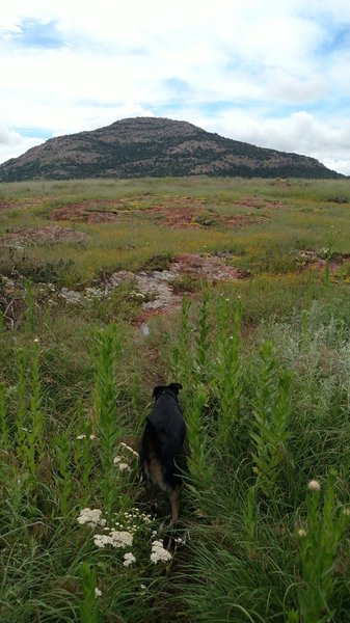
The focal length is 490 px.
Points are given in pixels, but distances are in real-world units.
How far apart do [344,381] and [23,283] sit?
506cm

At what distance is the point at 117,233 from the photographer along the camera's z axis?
14.6m

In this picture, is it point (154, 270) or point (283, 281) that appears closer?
point (283, 281)

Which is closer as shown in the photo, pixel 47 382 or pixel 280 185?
pixel 47 382

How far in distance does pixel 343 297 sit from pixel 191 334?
7.71 feet

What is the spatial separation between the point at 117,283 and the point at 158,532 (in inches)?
275

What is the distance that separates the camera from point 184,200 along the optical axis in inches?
986

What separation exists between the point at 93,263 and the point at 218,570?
28.3 feet

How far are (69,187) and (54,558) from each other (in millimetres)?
35439

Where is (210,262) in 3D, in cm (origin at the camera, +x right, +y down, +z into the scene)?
(83, -116, 1145)

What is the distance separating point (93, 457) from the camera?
11.0 feet

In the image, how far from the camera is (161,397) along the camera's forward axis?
11.2 ft

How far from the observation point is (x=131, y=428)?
3748mm

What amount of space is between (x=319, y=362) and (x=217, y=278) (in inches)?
222

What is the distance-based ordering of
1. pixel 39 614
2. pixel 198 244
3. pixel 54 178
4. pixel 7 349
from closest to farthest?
1. pixel 39 614
2. pixel 7 349
3. pixel 198 244
4. pixel 54 178

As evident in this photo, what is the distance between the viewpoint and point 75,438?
351 cm

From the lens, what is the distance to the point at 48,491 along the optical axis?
295cm

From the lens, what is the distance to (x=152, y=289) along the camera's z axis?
29.8ft

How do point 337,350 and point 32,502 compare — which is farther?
point 337,350

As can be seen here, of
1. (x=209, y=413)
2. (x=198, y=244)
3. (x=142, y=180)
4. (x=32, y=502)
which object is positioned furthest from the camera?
(x=142, y=180)

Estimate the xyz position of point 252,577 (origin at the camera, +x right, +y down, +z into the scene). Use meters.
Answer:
(0.35, 1.21, 2.21)

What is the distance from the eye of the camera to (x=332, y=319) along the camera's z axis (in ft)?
16.6

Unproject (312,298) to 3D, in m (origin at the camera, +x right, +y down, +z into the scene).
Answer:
(2.03, -0.19, 7.20)
